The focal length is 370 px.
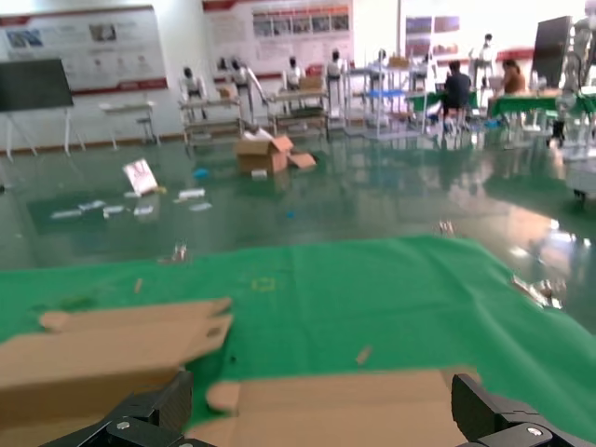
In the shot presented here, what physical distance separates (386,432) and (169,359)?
0.248 m

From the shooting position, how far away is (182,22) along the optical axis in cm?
648.0

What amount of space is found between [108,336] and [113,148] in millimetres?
7446

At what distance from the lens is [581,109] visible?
401.5cm

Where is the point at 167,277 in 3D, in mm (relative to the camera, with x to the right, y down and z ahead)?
(-259, 100, 711)

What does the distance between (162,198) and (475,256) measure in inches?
150.55

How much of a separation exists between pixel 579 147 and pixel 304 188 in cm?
309.0

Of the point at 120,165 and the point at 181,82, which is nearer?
the point at 120,165

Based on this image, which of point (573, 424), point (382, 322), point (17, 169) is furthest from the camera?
point (17, 169)

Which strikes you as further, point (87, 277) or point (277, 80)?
point (277, 80)

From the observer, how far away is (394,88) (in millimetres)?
6549

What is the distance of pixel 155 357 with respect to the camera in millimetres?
429

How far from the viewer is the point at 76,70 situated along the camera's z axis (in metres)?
6.473

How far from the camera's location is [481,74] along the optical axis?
6.592 metres

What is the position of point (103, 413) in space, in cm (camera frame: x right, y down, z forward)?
(-22.2, 21.3, 40.8)

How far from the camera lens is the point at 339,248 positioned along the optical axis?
77.8cm

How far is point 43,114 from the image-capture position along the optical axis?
665.8 centimetres

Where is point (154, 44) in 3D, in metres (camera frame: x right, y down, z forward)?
(-2.636, -3.283, 6.534)

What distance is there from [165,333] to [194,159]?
5.480 metres

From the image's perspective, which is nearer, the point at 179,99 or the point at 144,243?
the point at 144,243

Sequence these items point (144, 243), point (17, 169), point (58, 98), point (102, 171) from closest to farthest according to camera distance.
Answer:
point (144, 243)
point (102, 171)
point (17, 169)
point (58, 98)

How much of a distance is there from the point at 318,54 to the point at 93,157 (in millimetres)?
4548

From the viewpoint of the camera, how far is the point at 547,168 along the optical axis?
427.8 centimetres
